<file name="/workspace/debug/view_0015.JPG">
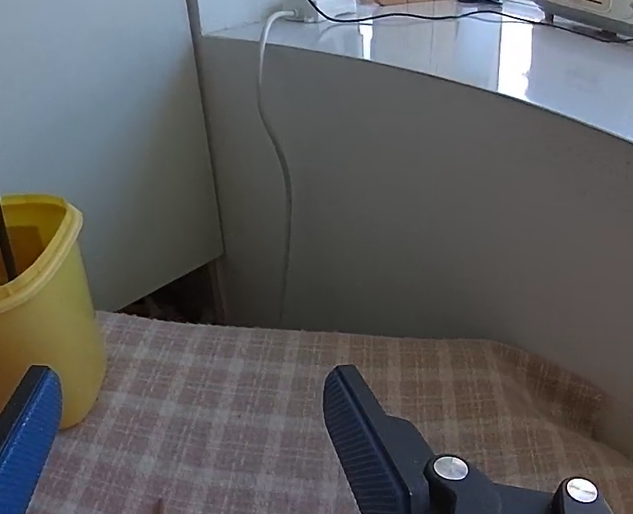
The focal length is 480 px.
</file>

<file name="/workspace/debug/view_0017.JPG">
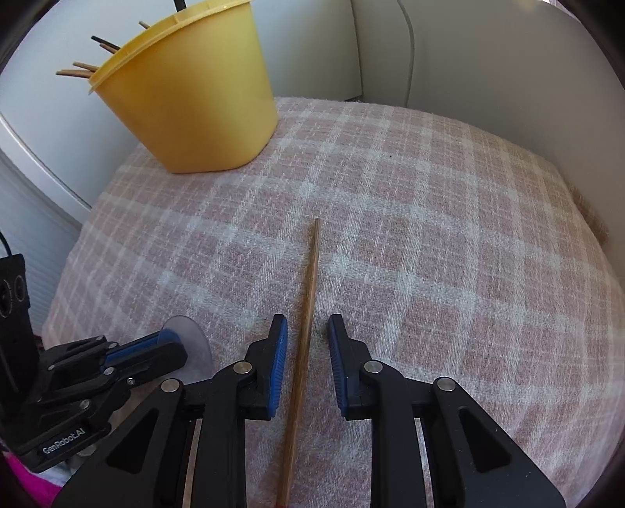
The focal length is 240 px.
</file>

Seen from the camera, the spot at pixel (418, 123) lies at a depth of 18 centimeters.
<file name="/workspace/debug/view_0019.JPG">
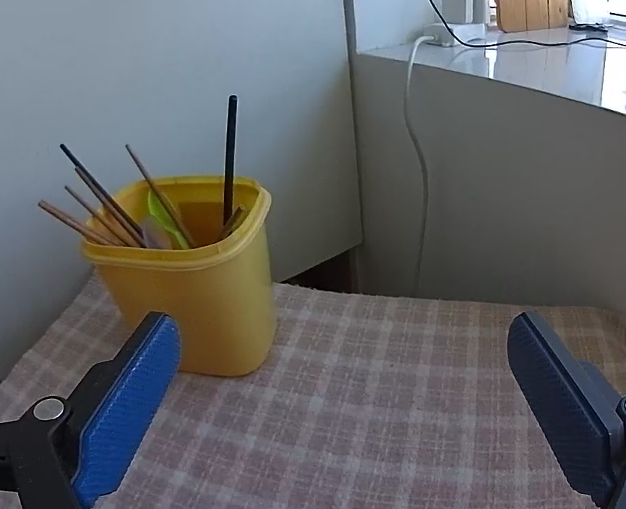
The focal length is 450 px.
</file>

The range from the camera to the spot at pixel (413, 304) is 41 centimeters.
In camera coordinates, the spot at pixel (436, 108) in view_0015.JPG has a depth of 35 centimeters.
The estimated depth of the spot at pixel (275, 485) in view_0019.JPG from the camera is 28 centimeters.
